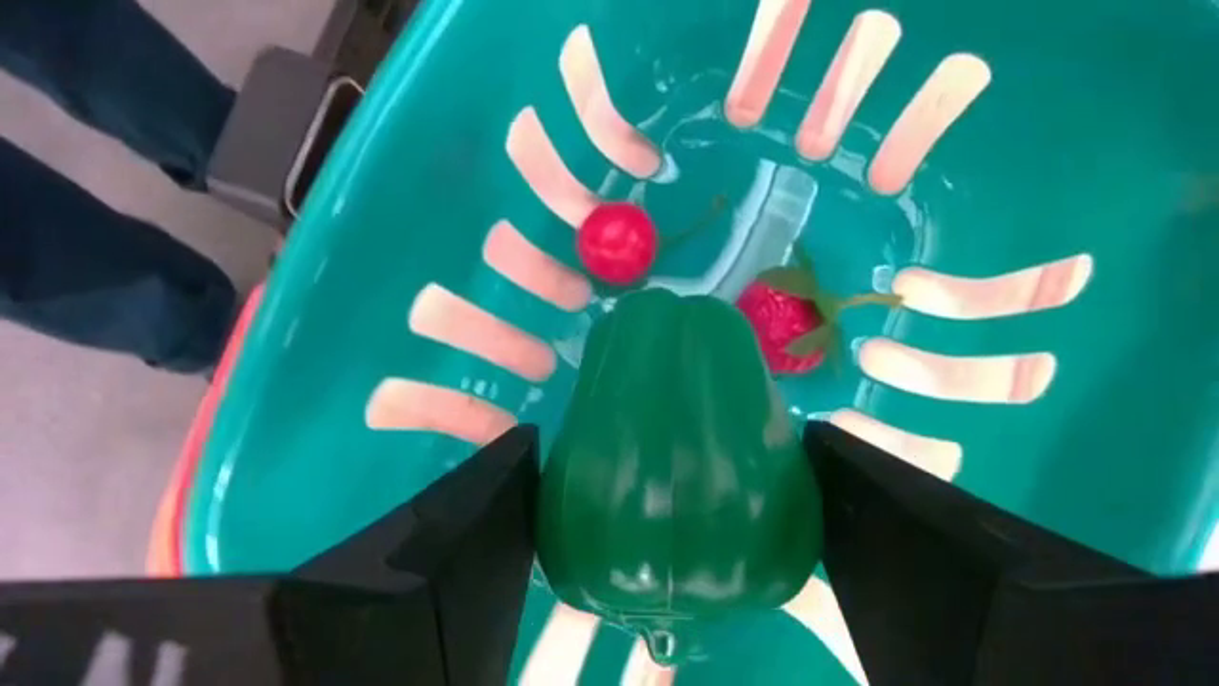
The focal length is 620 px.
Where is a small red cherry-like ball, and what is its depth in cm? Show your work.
Pixel: (618, 241)
Edges: (618, 202), (618, 284)
Size in the image = 284 - 202 = 82 px
True size ~ 2.6 cm
Depth = focal length * true size / size in the image = 620 * 2.6 / 82 = 19.7 cm
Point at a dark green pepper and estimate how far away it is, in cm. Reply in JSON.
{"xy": [679, 467], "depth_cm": 8.5}
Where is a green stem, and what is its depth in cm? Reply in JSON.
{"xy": [871, 300], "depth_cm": 20.1}
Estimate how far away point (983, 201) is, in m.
0.185
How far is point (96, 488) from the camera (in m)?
0.801
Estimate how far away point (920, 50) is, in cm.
17.1
